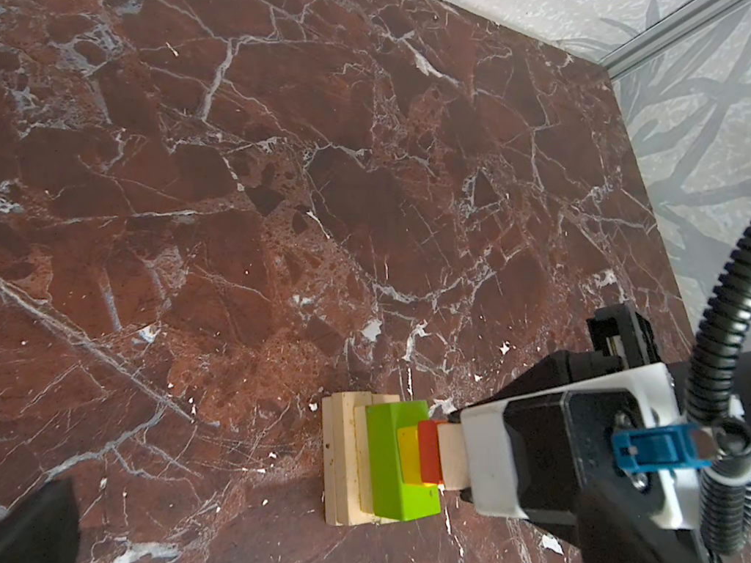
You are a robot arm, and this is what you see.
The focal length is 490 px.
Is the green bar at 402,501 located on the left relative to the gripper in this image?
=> No
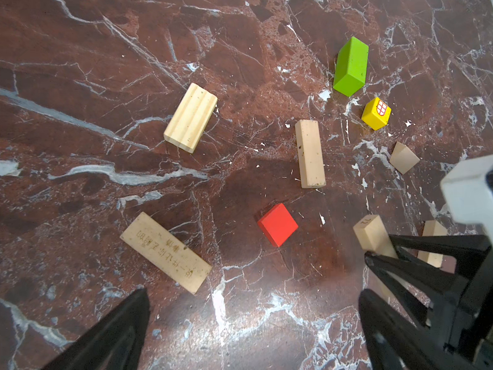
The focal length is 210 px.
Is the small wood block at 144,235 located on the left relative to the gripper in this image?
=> Yes
